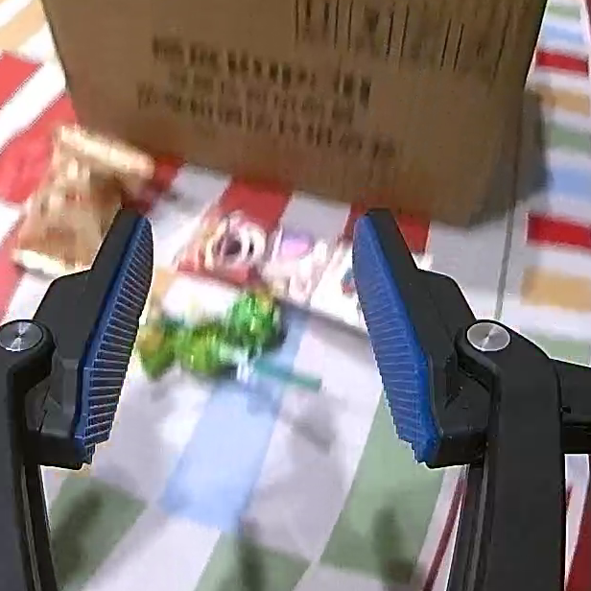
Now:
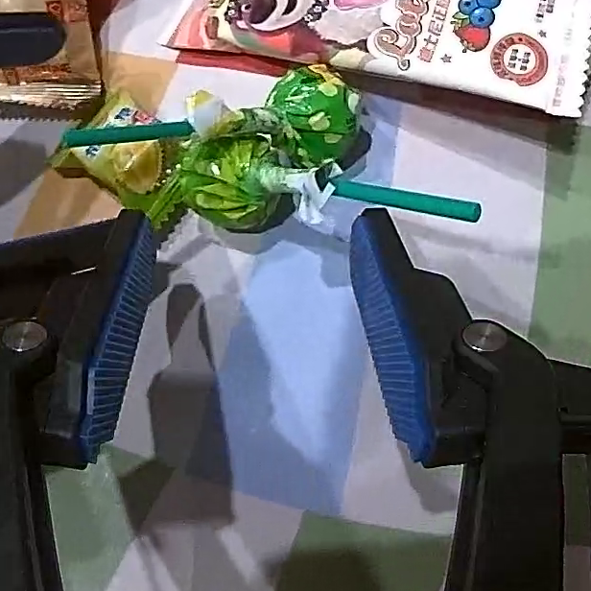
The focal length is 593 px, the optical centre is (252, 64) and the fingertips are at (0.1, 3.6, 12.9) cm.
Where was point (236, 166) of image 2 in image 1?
[206, 345]
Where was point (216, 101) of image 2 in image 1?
[198, 303]
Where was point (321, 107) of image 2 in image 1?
[259, 316]
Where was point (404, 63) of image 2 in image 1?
[308, 299]
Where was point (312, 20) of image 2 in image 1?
[260, 264]
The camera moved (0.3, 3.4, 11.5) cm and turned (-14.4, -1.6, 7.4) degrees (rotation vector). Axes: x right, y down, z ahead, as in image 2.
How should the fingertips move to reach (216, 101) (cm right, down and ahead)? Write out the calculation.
In image 1: (198, 303)
Lens distortion: too large to triangulate
Depth by eye: about 13.2 cm
Right of the camera = (x - centre x) * depth / focal length = (216 - 252) * 13.2 / 593 = -0.8 cm
Down from the camera = (y - centre y) * depth / focal length = (101 - 64) * 13.2 / 593 = 0.8 cm
From the fingertips = (right, down, depth) - fingertips = (-0.8, 0.8, 13.2) - (0.1, 3.6, 12.9) = (-0.9, -2.8, 0.3) cm
Between the fingers? no
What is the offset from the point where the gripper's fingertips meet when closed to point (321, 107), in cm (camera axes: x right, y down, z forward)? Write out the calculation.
In image 1: (259, 316)
Lens distortion: too large to triangulate
Depth by eye: about 14.0 cm
Right of the camera = (x - centre x) * depth / focal length = (321 - 252) * 14.0 / 593 = 1.6 cm
Down from the camera = (y - centre y) * depth / focal length = (107 - 64) * 14.0 / 593 = 1.0 cm
From the fingertips = (right, down, depth) - fingertips = (1.6, 1.0, 14.0) - (0.1, 3.6, 12.9) = (1.5, -2.6, 1.1) cm
Between the fingers? no
